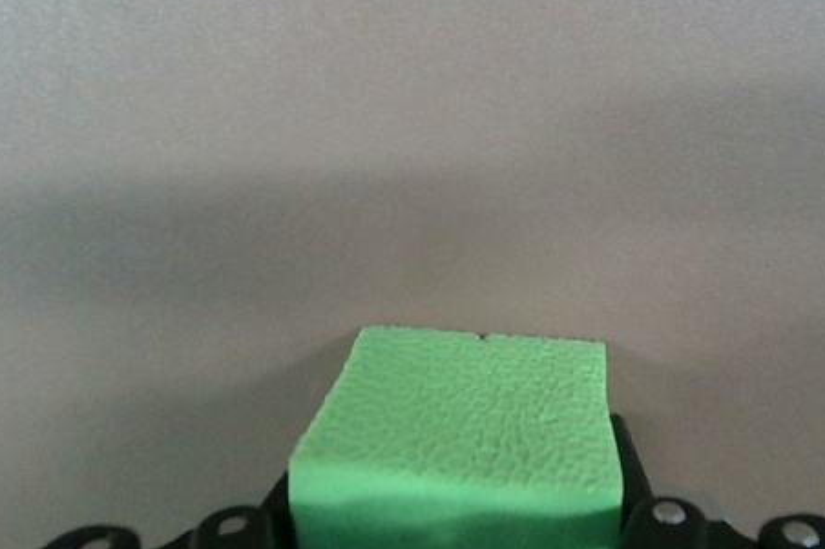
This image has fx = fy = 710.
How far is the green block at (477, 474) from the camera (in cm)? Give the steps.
Physical size ≈ 5.5 cm
Endpoints: (289, 474), (619, 474)
Size in pixels = 619 − 289 = 330 px
Distance = focal length × physical size / size in pixels = 710 × 5.5 / 330 = 11.8 cm
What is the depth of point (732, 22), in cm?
15.8
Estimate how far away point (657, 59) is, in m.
0.160
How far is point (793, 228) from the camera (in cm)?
16.6
